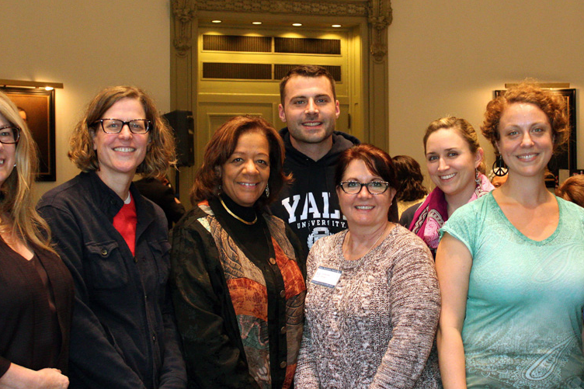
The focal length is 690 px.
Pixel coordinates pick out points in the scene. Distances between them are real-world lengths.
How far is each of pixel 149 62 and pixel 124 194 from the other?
5.53 meters

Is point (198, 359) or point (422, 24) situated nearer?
point (198, 359)

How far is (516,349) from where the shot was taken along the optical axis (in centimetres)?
207

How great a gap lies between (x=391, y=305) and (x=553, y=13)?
6.96 meters

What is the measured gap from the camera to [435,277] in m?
2.18

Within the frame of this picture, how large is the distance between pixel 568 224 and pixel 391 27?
6159 millimetres

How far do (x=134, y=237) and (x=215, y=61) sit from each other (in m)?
6.15

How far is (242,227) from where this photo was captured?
2441mm

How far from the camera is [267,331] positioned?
234cm

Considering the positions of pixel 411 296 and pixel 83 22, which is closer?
pixel 411 296

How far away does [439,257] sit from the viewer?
2223mm

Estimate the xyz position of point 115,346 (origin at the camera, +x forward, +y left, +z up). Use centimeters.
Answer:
(216, 53, -46)

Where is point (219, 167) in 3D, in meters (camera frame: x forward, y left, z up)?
(2.48, 0.26, 0.10)

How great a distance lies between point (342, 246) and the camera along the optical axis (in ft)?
7.82

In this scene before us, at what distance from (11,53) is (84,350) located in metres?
5.82

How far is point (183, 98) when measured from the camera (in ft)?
25.1

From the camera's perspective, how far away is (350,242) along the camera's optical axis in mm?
2370

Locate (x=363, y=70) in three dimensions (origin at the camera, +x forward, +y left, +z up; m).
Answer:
(8.07, -0.83, 1.46)

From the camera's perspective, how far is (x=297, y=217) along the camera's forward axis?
2.87m

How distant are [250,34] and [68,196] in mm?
6343
